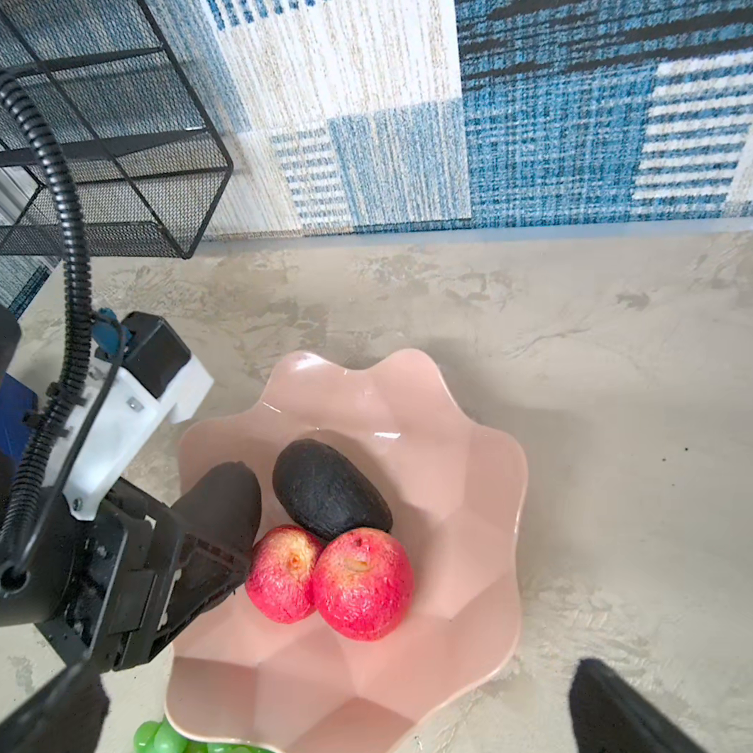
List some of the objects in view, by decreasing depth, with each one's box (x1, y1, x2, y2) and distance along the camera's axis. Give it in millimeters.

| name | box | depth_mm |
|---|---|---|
| black avocado | [273, 439, 393, 543] | 317 |
| red apple | [245, 525, 322, 624] | 299 |
| red apple | [311, 528, 414, 641] | 275 |

